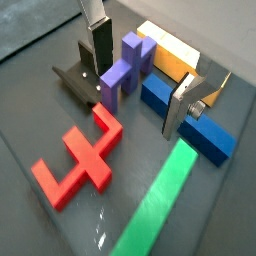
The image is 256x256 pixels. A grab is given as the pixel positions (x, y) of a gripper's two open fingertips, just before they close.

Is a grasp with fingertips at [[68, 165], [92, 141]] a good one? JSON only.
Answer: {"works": true}

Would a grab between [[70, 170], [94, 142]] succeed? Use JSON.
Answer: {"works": true}

